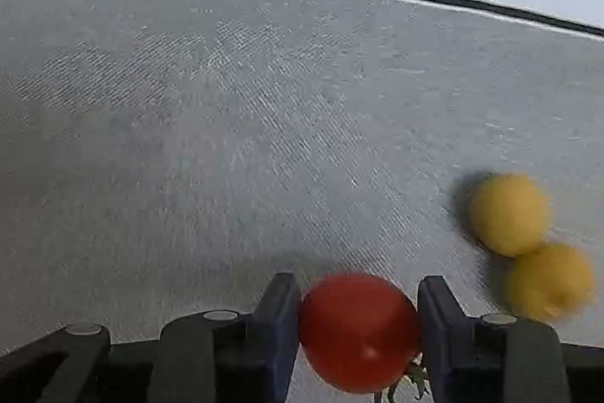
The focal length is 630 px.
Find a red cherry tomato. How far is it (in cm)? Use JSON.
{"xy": [360, 330], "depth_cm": 14.0}
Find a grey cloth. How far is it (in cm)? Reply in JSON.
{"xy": [41, 123], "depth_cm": 19.2}
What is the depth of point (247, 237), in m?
0.19
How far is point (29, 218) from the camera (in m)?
0.18
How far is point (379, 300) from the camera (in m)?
0.14
